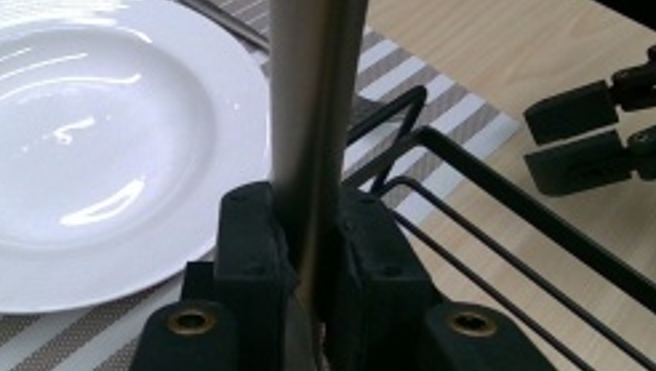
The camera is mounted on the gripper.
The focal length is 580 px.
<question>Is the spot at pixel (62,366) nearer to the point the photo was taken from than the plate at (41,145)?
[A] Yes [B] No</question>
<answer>A</answer>
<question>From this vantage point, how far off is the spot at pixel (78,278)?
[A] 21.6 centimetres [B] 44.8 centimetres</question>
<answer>A</answer>
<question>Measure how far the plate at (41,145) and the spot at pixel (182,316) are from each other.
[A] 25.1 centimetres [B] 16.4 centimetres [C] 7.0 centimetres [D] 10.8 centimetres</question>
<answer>A</answer>
